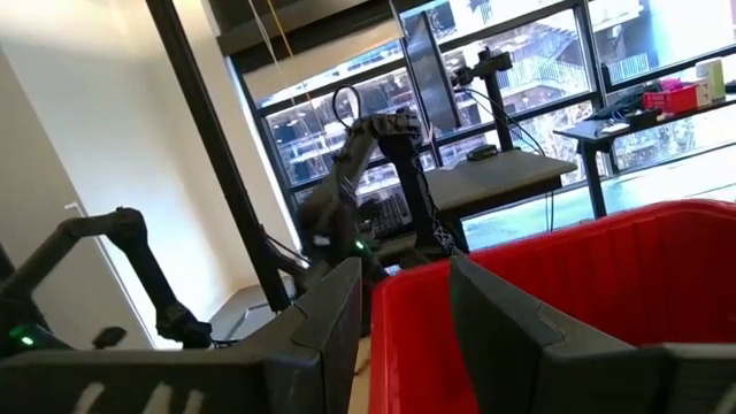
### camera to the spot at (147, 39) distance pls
approx. 3.52 meters

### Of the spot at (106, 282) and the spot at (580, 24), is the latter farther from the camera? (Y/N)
Y

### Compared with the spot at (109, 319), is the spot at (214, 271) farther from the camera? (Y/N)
Y

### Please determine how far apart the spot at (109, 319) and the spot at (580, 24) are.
approx. 4.83 meters

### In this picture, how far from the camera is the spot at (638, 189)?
approx. 3.15 meters

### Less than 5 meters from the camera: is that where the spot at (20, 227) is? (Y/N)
Y

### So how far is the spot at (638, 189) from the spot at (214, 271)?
approx. 4.05 meters

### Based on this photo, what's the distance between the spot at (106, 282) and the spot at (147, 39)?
approx. 2.26 meters

